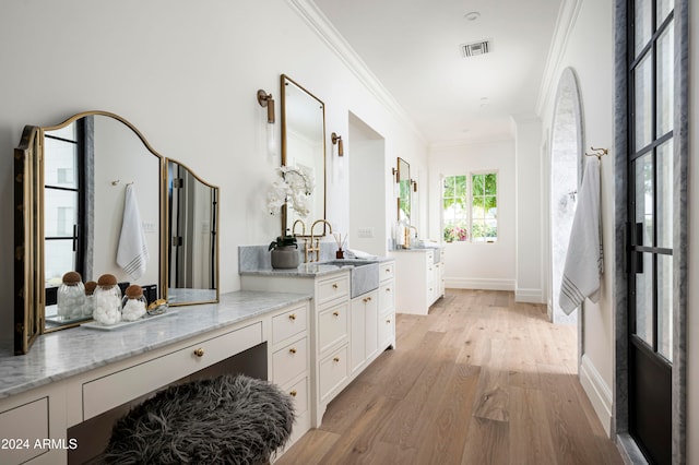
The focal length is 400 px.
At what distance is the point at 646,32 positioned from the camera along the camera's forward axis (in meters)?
1.78

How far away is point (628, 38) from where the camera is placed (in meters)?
1.97

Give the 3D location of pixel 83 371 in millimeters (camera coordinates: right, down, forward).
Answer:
(-676, 354, 1020)

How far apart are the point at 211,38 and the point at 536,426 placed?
2.74m

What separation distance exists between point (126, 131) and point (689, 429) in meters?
2.28

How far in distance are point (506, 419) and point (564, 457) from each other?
41 cm

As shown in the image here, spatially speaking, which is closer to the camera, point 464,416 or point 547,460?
point 547,460

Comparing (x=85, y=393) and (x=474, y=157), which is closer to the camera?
(x=85, y=393)

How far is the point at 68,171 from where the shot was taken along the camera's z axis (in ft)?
4.56

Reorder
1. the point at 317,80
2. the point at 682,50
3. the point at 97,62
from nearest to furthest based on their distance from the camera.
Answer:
the point at 682,50, the point at 97,62, the point at 317,80

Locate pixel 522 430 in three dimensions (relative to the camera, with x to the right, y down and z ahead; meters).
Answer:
(0.92, 1.06, 2.14)

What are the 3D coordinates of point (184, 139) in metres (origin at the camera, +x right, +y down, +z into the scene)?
(-0.81, -0.46, 1.96)

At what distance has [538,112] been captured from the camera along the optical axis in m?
5.63

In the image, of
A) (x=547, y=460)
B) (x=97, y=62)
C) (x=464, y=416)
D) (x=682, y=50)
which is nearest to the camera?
(x=682, y=50)

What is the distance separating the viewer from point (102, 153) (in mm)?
1521

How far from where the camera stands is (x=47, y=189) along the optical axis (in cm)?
132

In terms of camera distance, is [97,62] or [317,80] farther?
[317,80]

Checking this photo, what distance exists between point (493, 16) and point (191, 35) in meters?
2.38

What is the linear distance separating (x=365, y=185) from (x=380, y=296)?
199cm

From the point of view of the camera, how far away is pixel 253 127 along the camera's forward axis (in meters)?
2.47

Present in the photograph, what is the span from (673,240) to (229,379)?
1.58 meters

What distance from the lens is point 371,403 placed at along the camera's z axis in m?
2.51

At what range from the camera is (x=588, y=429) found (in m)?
2.15
